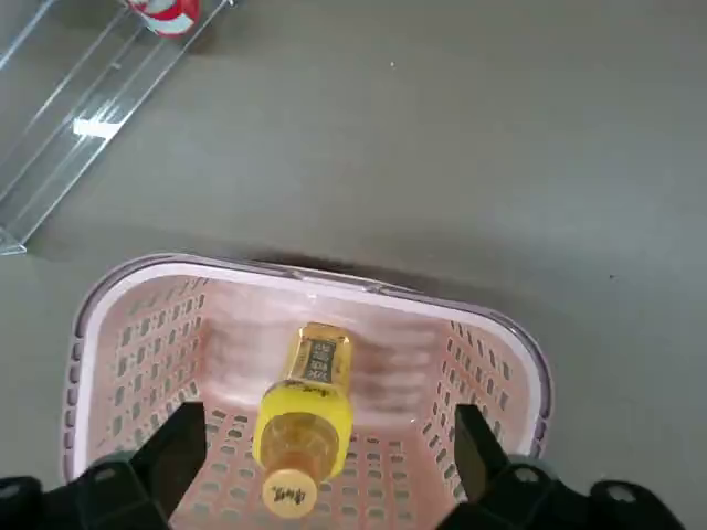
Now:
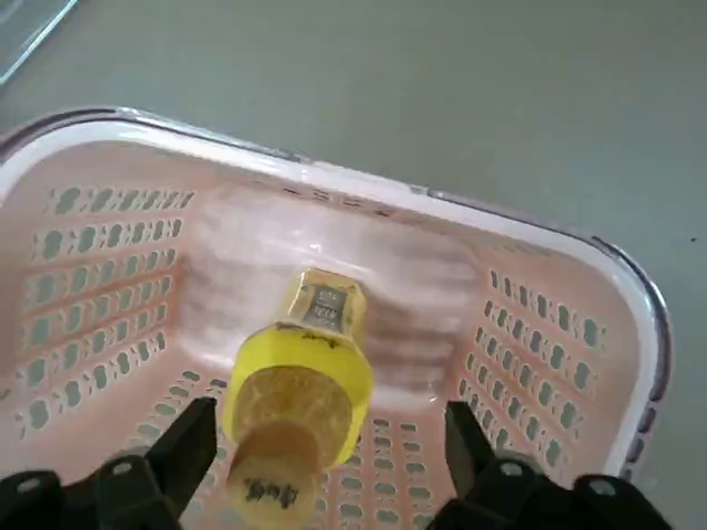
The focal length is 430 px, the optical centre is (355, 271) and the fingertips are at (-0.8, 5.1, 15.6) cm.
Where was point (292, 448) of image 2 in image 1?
[300, 467]
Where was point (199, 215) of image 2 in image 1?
[217, 288]
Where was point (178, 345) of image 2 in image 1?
[206, 390]
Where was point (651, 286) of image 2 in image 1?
[534, 344]
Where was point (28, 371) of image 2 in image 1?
[113, 425]
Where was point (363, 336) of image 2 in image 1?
[352, 374]
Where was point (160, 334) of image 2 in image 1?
[193, 383]
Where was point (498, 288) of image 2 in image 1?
[455, 330]
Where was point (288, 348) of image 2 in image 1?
[294, 399]
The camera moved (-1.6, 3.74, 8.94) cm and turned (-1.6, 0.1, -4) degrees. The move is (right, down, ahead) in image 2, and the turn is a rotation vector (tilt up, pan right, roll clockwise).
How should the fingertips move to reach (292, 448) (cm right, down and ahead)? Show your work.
Match in image 1: (300, 467)
Lens distortion: small
Corrected for the turn = (300, 467) rotated by (1.6, -0.1, 4) degrees = (287, 448)
Disparity in x = 287 − 292 = -5 px, too small to triangulate
Estimated depth ≈ 13.6 cm
Right of the camera = (x − centre x) × depth / focal length = (292 − 355) × 13.6 / 430 = -2.0 cm
Down from the camera = (y − centre y) × depth / focal length = (448 − 271) × 13.6 / 430 = 5.6 cm
From the fingertips = (right, down, depth) − fingertips = (-2.0, 5.6, 13.6) − (-0.8, 5.1, 15.6) = (-1.2, 0.5, -2.0) cm
Would the fingertips close on that exact spot? yes
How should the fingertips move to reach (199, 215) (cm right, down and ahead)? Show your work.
Match in image 1: (217, 288)
Lens distortion: small
Corrected for the turn = (217, 288) rotated by (1.6, -0.1, 4) degrees = (216, 266)
Disparity in y = 266 − 215 = 51 px
Pixels from centre = 266 − 271 = -5 px
Depth = (focal length × move down − pixels from centre × move ahead) / disparity = (430 × 3.74 − (-5) × 8.94) / 51 = (1608.2 − (-44.7)) / 51 = 1652.9 / 51 = 32.4 cm
Right of the camera = (x − centre x) × depth / focal length = (199 − 355) × 32.4 / 430 = -11.8 cm
Down from the camera = (y − centre y) × depth / focal length = (215 − 271) × 32.4 / 430 = -4.2 cm
From the fingertips = (right, down, depth) − fingertips = (-11.8, -4.2, 32.4) − (-0.8, 5.1, 15.6) = (-11.0, -9.3, 16.8) cm
Would the fingertips close on that exact spot? no
